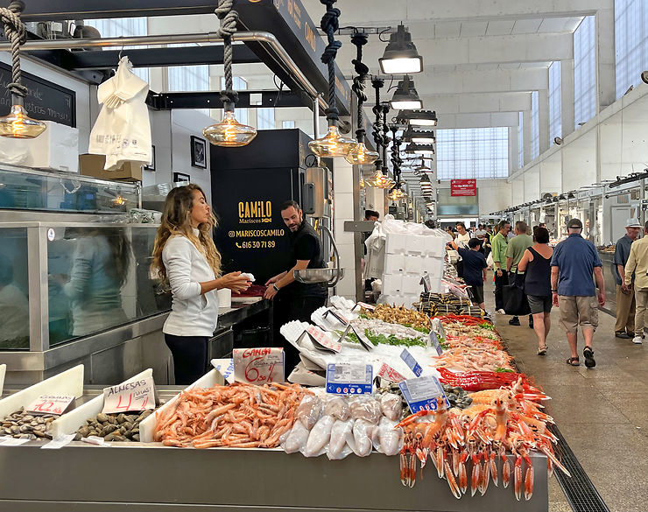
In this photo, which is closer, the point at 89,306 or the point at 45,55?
the point at 89,306

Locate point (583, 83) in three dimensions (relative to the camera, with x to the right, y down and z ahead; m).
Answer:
(8.14, -5.41, 20.84)

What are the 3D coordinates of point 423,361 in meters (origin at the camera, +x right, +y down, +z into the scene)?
(0.63, 0.67, 4.24)

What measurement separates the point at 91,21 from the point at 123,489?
7.52m

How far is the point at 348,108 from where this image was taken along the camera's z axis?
26.0 feet

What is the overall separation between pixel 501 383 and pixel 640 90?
12.9 meters

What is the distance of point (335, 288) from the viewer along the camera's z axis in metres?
10.9

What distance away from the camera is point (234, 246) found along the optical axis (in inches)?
365

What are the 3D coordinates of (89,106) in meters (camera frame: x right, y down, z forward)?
(-2.57, -1.64, 7.29)

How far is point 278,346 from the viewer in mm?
7703

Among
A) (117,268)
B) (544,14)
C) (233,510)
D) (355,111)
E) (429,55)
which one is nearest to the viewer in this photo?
(233,510)

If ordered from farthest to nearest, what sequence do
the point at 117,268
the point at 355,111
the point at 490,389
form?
the point at 355,111 > the point at 117,268 > the point at 490,389

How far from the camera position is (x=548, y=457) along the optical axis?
2.21m

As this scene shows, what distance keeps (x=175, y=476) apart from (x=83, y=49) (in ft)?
17.4

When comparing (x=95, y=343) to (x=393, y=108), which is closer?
(x=95, y=343)

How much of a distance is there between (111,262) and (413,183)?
80.7 feet

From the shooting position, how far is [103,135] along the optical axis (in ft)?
14.2

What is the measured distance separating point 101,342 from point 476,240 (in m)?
8.73

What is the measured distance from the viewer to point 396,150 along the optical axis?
45.3 feet

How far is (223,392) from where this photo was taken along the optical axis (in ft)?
9.23

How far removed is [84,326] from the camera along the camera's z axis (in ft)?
12.7

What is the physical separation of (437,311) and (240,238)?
371 centimetres

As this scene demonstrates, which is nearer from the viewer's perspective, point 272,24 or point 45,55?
point 272,24
